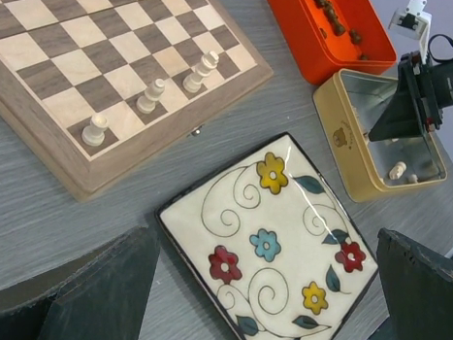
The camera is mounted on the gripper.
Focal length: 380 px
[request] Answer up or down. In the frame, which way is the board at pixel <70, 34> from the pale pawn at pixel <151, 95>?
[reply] up
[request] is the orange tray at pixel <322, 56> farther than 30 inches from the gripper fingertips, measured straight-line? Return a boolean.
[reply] False
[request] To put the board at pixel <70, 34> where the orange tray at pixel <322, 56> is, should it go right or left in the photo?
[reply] right
